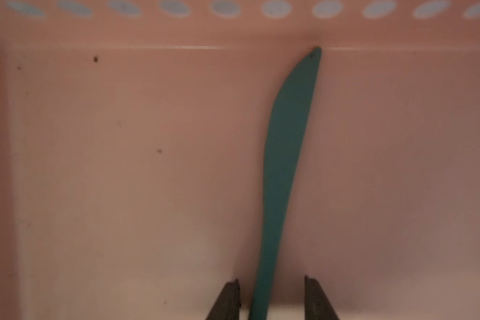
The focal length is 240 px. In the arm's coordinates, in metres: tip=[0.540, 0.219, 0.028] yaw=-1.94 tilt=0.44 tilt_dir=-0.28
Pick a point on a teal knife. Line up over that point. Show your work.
Teal knife: pixel (283, 158)
Going straight down, the gripper lands at: (266, 293)
Offset right in the image ~ 0.006 m
Offset up in the image ~ 0.051 m
Image right, in the arm's axes = (cos(yaw), sin(yaw)) = (cos(-1.94), sin(-1.94)) = (-0.361, -0.933)
Image up, in the arm's axes = (-sin(yaw), cos(yaw)) = (0.933, -0.361)
Move = offset right * image right + offset up * image up = 0.006 * (-0.361, -0.933) + 0.051 * (0.933, -0.361) = (0.045, -0.024) m
Goal = tip + move = (0.540, 0.219) + (0.045, -0.024) = (0.585, 0.195) m
Length of the move = sqrt(0.045**2 + (-0.024)**2) = 0.051 m
Lined up to begin with (within 0.02 m)? 0.051 >= 0.02, so no
